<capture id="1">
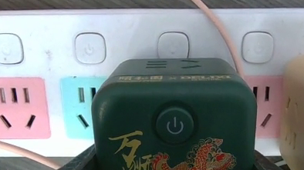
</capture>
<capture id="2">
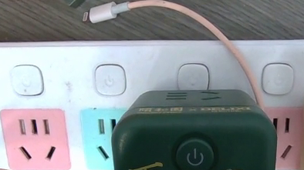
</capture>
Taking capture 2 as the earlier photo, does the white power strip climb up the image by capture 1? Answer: yes
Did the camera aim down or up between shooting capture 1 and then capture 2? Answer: up
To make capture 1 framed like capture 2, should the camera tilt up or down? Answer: up
